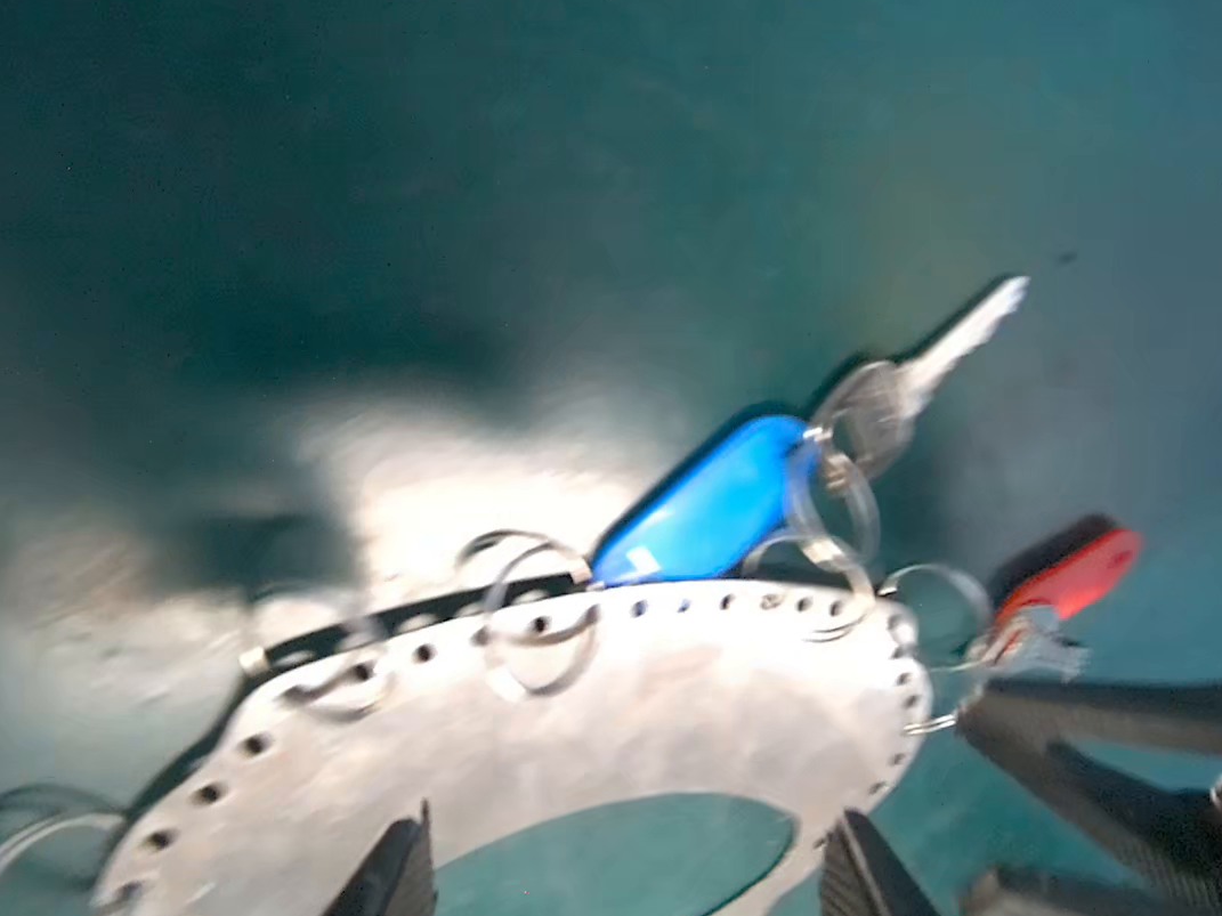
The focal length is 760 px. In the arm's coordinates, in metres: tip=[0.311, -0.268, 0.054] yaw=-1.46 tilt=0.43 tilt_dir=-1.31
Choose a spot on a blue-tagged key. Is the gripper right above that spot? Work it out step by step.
Blue-tagged key: at (688, 536)
Where the gripper would land: (510, 640)
Gap right in the image ≈ 0.034 m
Gap up in the image ≈ 0.010 m
Image right, in the arm's axes = (cos(yaw), sin(yaw)) = (cos(-1.46), sin(-1.46)) = (0.111, -0.994)
Image up, in the arm's axes = (-sin(yaw), cos(yaw)) = (0.994, 0.111)
Move = gap right × image right + gap up × image up = 0.034 × (0.111, -0.994) + 0.010 × (0.994, 0.111) = (0.014, -0.033) m
Target = tip + move = (0.311, -0.268) + (0.014, -0.033) = (0.325, -0.301) m
Length of the move = √(0.014² + (-0.033)²) = 0.036 m
Lined up (within 0.02 m)? 0.036 ≥ 0.02, so no
